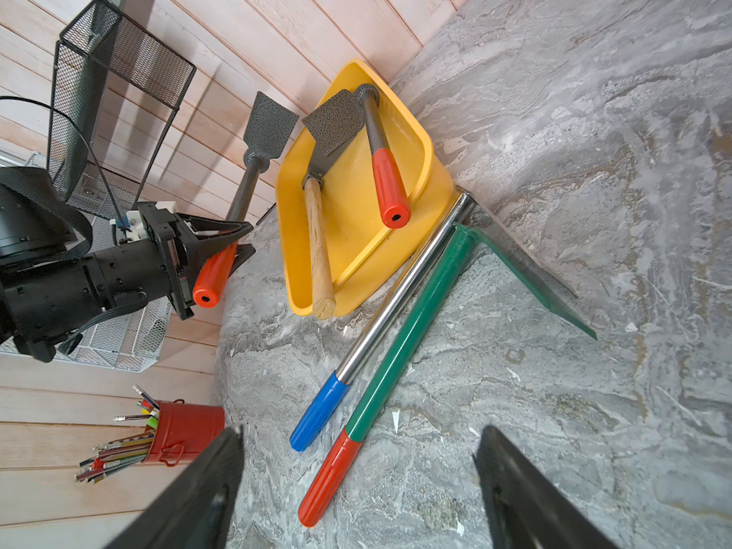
Operator: Please identify which of the spot at pixel (x=87, y=408) and the spot at pixel (x=561, y=165) is nearest the camera.
Robot: spot at pixel (x=561, y=165)
Operator: Going by depth from the camera, is the spot at pixel (x=449, y=244) the nearer one relative to the spot at pixel (x=272, y=513)?
Robot: yes
Operator: So which is further, the spot at pixel (x=518, y=441) or the spot at pixel (x=460, y=52)?
Robot: spot at pixel (x=460, y=52)
